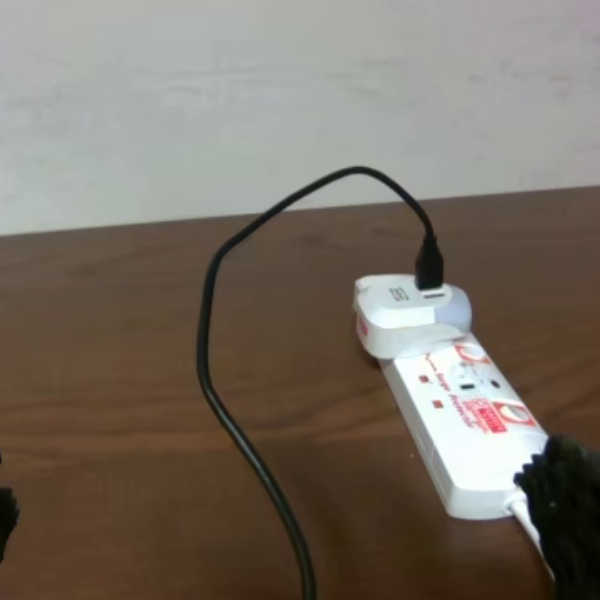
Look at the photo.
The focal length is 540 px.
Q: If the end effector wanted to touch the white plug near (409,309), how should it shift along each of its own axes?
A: 9.8 cm right, then 7.7 cm down, then 23.5 cm forward
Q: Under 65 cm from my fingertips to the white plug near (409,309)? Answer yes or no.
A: yes
